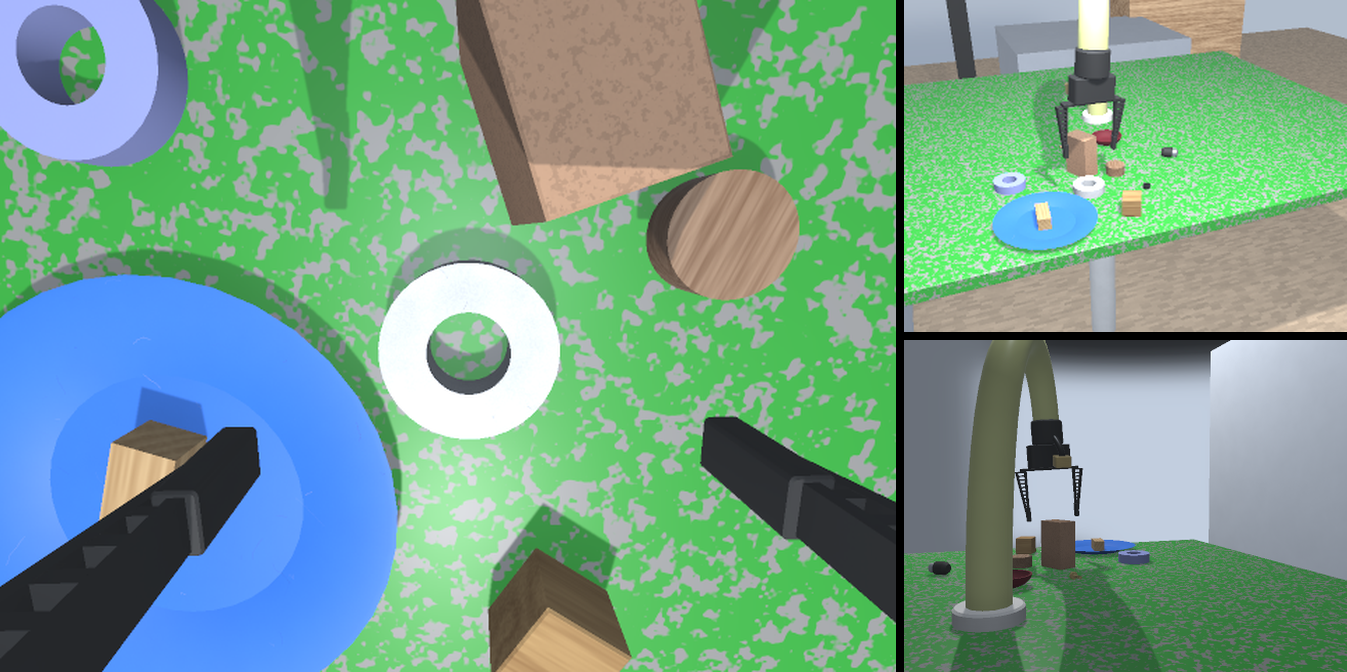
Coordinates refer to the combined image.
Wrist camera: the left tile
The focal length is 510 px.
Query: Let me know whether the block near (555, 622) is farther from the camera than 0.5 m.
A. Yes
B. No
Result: B. No
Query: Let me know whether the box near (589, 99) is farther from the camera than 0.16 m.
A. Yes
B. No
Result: B. No
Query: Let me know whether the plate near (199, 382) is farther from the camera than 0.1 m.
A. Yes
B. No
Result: A. Yes
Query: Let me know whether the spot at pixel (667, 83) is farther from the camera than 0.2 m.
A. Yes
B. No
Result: B. No
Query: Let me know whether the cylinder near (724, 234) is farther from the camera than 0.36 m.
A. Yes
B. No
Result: B. No
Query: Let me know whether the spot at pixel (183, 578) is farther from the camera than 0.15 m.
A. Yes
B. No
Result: A. Yes
